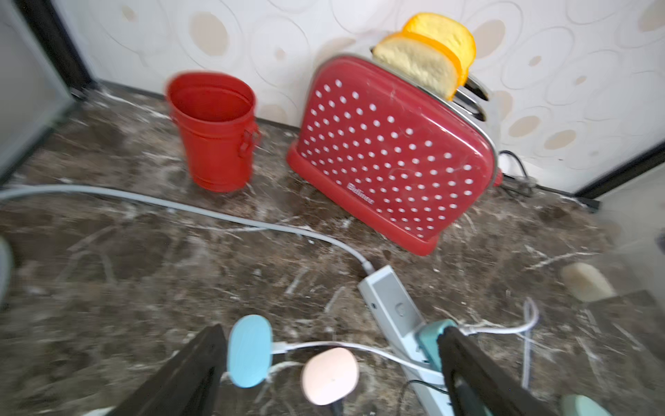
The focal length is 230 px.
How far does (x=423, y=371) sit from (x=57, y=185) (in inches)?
18.47

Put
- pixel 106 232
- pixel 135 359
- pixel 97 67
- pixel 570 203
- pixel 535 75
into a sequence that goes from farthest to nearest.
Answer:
pixel 570 203 > pixel 535 75 > pixel 97 67 > pixel 106 232 > pixel 135 359

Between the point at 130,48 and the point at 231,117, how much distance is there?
0.224 meters

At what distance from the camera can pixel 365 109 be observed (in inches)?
10.46

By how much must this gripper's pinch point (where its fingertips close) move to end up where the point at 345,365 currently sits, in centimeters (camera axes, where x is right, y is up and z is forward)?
(1.6, -10.6, 15.0)

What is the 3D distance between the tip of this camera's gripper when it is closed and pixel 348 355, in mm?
187

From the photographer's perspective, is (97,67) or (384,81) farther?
(97,67)

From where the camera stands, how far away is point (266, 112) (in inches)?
18.74

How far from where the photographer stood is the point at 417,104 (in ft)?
0.799

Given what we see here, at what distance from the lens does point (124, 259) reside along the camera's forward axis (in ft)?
0.859

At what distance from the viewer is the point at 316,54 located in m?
0.407

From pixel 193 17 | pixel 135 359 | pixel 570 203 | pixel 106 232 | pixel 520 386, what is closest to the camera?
pixel 520 386

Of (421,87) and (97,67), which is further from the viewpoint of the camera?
(97,67)

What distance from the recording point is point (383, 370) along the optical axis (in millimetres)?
277

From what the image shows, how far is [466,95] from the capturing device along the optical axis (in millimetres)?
279

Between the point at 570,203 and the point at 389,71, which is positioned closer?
the point at 389,71

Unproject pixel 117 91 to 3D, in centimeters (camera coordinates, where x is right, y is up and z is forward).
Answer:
(-35.1, 17.9, 38.4)

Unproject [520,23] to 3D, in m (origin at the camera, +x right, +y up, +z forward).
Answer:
(0.312, 0.282, 0.379)

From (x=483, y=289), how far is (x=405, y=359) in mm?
202

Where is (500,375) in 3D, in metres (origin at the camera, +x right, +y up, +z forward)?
(0.050, -0.046, 0.067)

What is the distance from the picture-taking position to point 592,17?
370 millimetres

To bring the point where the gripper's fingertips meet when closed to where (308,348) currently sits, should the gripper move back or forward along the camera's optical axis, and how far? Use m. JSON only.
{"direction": "forward", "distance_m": 0.173}

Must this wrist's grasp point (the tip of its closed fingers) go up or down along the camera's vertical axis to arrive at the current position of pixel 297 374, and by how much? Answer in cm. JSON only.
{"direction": "down", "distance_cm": 11.9}

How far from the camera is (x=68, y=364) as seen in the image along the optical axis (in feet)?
0.679

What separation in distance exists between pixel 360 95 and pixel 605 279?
0.515 meters

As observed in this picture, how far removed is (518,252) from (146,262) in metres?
0.608

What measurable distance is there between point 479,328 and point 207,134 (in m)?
0.437
